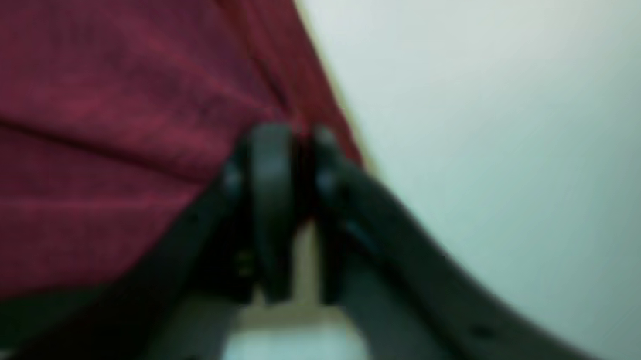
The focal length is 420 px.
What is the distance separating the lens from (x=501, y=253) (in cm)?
19.3

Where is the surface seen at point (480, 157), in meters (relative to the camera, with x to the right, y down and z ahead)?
(0.071, -0.010, 0.193)

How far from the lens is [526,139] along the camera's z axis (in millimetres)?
200

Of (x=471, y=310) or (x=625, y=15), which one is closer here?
(x=471, y=310)

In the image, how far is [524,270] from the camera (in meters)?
0.196

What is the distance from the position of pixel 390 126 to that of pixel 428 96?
0.075ft

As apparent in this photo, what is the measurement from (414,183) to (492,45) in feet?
0.246

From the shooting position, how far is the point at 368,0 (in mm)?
180

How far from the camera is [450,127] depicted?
18.9cm

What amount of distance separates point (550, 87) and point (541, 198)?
52 mm

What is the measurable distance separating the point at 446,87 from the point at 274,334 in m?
0.127

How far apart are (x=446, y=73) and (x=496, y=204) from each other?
0.062m

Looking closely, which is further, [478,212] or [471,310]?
[478,212]

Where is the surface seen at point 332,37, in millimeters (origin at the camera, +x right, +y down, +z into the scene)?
(5, -58, 175)

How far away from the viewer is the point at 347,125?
17.3 centimetres

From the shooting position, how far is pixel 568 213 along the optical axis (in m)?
0.205

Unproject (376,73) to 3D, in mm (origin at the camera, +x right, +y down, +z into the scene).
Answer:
(23, -44, 180)

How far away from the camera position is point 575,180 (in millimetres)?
207

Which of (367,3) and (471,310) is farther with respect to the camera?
(367,3)

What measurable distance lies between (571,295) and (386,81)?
0.438ft

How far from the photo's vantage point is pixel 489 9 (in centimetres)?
19.8
